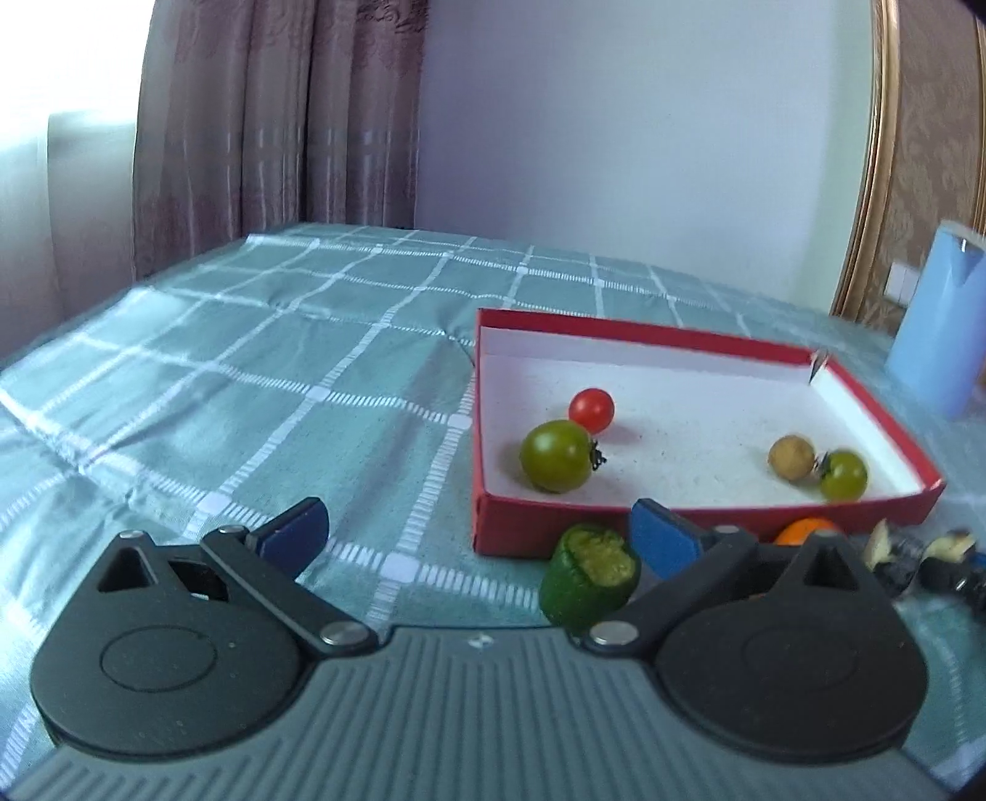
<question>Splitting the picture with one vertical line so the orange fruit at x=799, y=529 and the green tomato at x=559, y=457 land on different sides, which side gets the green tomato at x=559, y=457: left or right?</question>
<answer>Left.</answer>
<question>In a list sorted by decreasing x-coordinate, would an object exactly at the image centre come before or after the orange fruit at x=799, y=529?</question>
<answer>After.</answer>
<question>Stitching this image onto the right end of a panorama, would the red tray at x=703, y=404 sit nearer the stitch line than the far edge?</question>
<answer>No.</answer>
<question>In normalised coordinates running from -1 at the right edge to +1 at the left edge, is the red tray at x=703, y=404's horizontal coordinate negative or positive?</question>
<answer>Negative.</answer>
